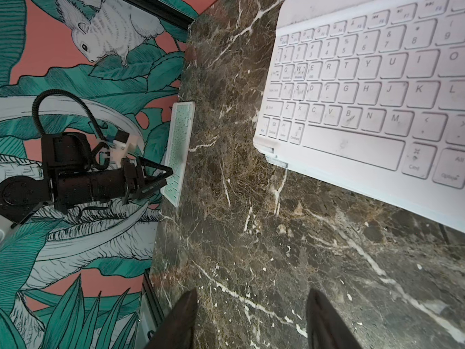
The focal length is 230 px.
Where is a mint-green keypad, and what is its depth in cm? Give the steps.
Location: (181, 142)
Opposite edges: (168, 199), (184, 102)
Apparent span = √((184 - 168)² + (199 - 102)²) = 98 px
Actual span ≈ 24.2 cm
Depth = focal length × actual span / apparent span = 230 × 24.2 / 98 = 56.8 cm
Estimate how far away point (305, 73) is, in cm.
21.5
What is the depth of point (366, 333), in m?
0.195
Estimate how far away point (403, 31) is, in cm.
15.0
